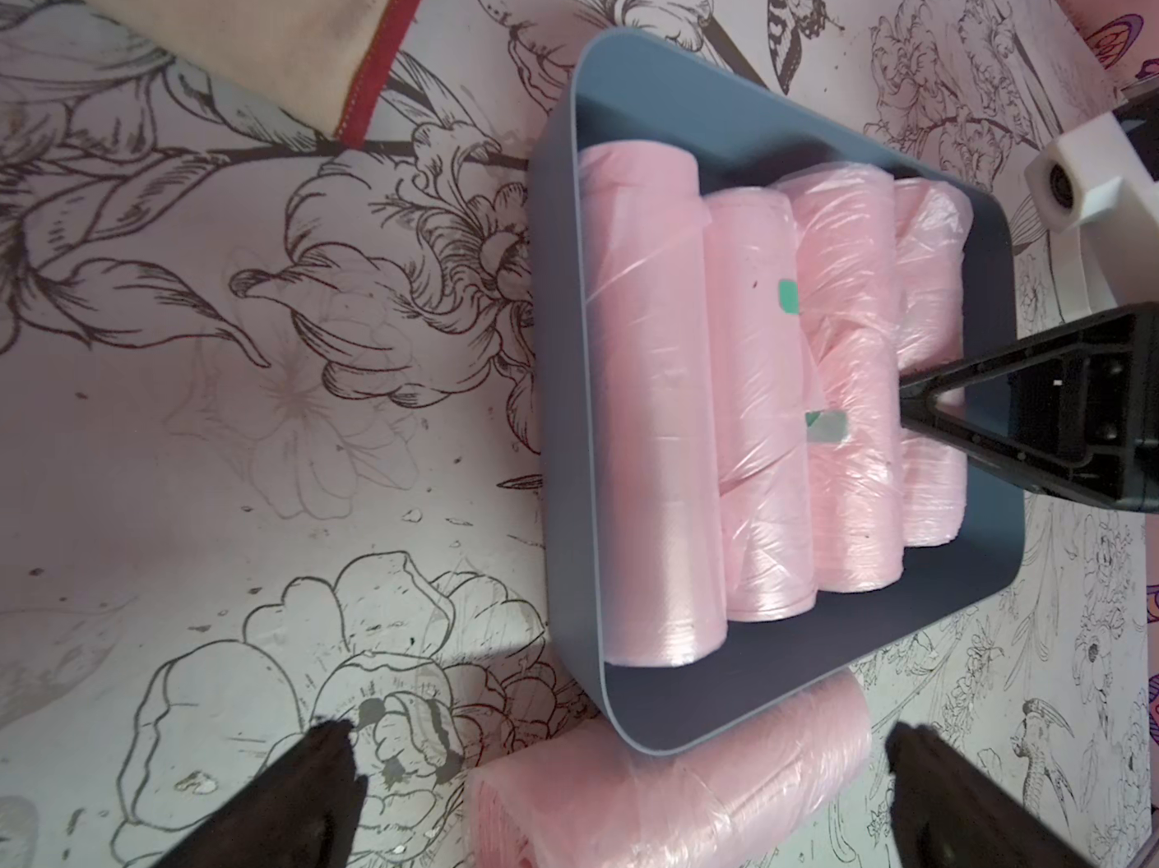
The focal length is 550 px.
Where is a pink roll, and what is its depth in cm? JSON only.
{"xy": [612, 831], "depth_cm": 13.5}
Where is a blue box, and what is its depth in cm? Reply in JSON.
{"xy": [645, 91], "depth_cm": 16.8}
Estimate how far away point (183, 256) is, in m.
0.125
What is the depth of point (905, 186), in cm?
21.1
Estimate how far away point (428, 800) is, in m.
0.154
